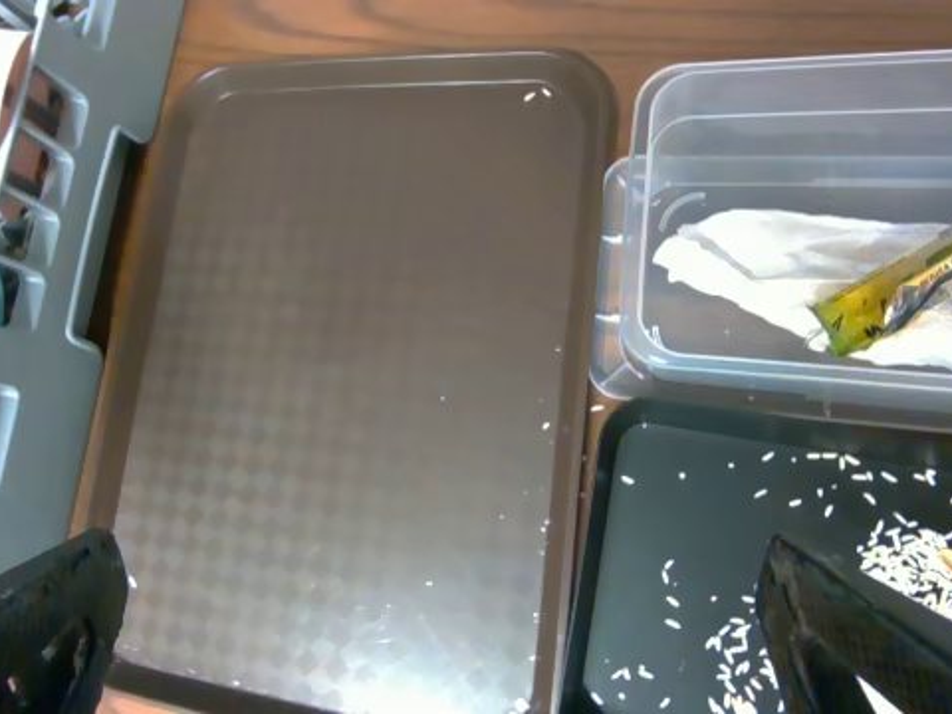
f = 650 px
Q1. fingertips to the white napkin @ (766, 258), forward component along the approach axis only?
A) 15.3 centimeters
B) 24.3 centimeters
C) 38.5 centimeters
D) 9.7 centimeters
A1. B) 24.3 centimeters

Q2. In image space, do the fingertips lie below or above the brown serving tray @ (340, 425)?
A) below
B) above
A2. A) below

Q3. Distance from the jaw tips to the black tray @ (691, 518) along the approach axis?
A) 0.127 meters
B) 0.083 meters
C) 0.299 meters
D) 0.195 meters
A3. D) 0.195 meters

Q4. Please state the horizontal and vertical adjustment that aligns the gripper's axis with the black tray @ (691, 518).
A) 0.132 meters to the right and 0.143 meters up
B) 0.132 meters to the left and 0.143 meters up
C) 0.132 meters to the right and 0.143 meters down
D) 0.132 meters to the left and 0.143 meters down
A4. C) 0.132 meters to the right and 0.143 meters down

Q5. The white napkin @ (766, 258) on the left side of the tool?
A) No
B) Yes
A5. A) No

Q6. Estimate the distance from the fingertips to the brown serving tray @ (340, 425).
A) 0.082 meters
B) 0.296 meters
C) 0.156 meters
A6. B) 0.296 meters

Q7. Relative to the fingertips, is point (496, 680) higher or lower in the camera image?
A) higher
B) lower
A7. B) lower

